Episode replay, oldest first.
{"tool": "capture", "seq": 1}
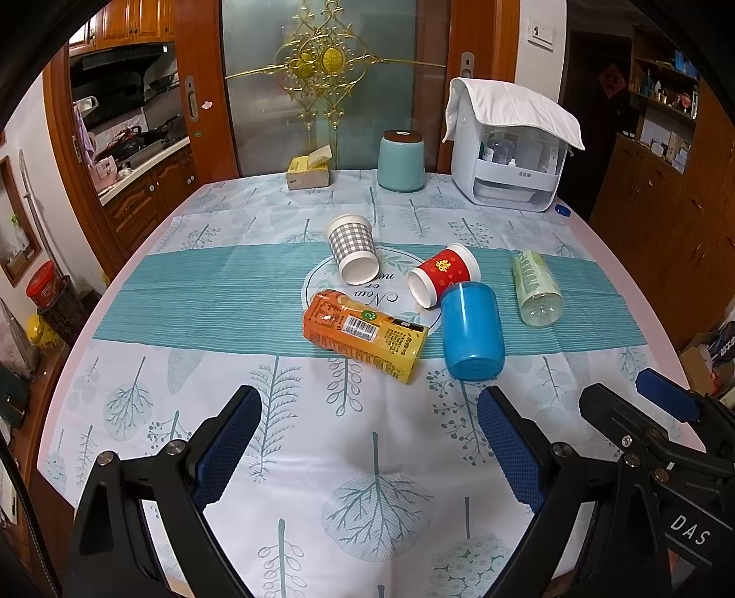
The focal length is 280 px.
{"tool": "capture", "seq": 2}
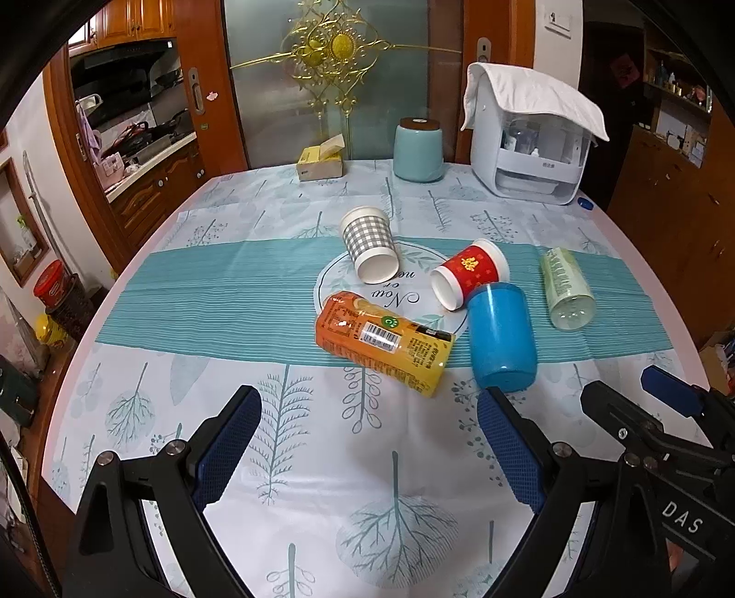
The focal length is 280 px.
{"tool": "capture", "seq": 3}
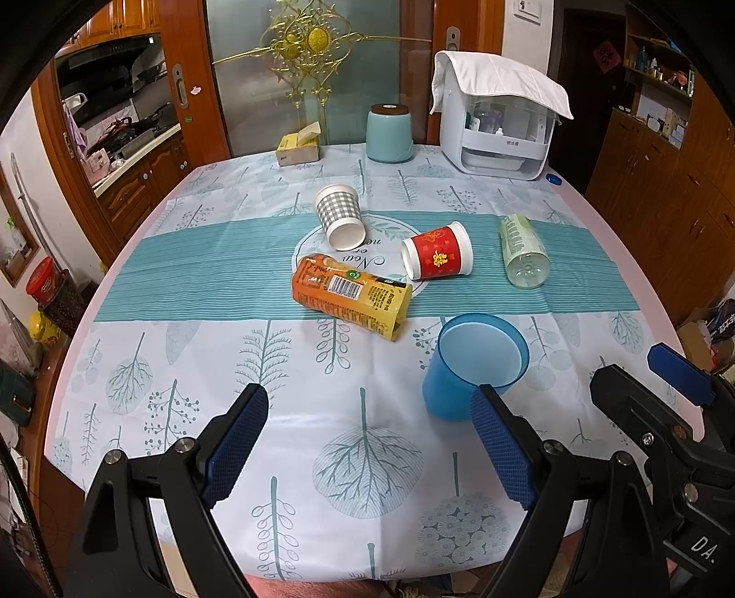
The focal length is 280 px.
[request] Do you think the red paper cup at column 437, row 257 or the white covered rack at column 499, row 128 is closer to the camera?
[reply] the red paper cup
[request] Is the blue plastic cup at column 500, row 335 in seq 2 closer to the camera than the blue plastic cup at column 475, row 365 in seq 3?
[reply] no
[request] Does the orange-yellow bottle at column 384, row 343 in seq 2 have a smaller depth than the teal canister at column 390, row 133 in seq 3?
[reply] yes
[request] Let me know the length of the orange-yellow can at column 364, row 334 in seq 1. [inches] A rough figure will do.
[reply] 5in
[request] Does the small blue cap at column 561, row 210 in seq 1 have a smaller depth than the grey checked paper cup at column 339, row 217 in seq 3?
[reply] no
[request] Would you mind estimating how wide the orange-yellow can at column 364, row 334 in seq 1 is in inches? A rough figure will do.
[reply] 2in
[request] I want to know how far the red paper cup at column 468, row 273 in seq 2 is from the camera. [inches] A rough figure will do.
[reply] 12in
